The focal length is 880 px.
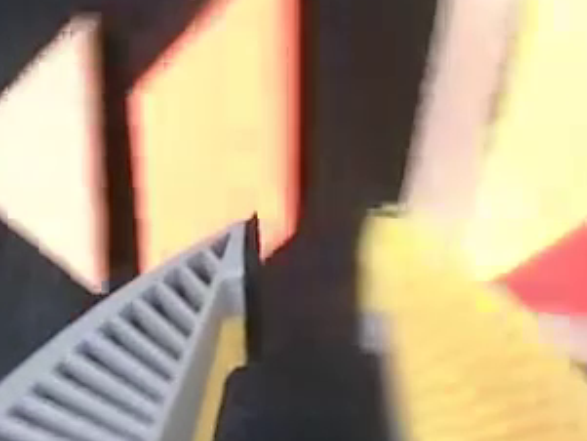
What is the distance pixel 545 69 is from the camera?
152 mm

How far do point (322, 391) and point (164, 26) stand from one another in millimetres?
77

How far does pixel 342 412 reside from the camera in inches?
7.08

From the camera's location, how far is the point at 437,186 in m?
0.16

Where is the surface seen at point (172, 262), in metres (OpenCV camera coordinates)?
(-0.016, 0.005, 0.117)

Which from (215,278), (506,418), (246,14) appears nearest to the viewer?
(506,418)

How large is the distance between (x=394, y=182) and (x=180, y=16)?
4.8 centimetres

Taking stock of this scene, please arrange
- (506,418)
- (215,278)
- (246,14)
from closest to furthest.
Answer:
(506,418), (215,278), (246,14)

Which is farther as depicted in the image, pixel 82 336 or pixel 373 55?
pixel 373 55

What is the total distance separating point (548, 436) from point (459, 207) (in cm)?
7.6

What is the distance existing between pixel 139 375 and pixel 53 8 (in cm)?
7.4

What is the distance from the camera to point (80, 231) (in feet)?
0.53

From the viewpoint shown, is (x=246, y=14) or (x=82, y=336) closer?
(x=82, y=336)

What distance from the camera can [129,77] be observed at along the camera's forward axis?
0.495 ft

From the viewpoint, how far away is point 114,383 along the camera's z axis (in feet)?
0.32

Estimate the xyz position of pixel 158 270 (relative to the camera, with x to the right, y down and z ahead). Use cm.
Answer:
(-1.7, 0.6, 11.5)

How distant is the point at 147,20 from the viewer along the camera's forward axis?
0.15 meters

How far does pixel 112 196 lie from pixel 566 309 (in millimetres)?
87

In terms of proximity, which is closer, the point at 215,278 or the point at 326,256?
the point at 215,278

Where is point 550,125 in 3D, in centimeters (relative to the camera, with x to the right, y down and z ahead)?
(4.5, -1.7, 15.6)

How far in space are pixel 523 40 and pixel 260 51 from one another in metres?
0.04

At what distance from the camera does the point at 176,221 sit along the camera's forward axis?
0.530 feet

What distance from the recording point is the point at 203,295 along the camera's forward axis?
11.3 centimetres
